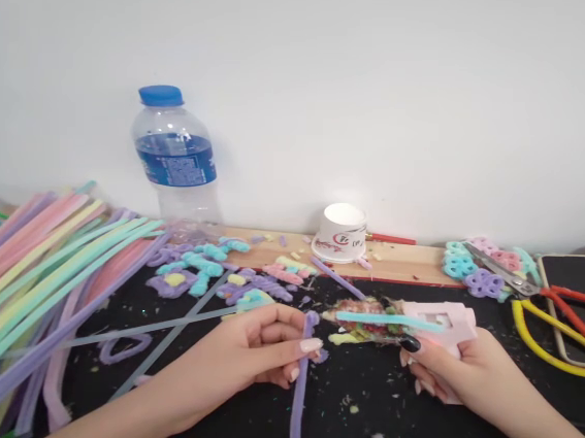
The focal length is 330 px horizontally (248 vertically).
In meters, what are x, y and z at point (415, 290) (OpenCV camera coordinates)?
(0.141, 0.108, 0.357)

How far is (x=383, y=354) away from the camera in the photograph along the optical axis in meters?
0.296

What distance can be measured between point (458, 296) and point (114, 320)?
1.156 feet

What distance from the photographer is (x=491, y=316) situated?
33.1cm

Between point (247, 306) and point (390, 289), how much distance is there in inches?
6.10

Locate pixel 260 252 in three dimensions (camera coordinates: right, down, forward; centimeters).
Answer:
(-3.7, 5.6, 41.8)

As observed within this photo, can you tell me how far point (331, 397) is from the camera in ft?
0.875

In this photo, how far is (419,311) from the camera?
22.9cm

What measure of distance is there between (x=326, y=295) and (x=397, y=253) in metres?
0.126

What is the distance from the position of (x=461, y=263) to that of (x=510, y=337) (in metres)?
0.111

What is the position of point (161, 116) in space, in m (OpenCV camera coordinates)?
(-0.110, -0.119, 0.296)

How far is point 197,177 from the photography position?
32.8 centimetres

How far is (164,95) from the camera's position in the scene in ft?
0.916

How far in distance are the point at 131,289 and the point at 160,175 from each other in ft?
0.515

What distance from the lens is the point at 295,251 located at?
1.360 ft

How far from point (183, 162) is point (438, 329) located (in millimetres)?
277

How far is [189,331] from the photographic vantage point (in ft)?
1.053

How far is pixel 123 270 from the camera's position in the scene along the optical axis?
375 millimetres
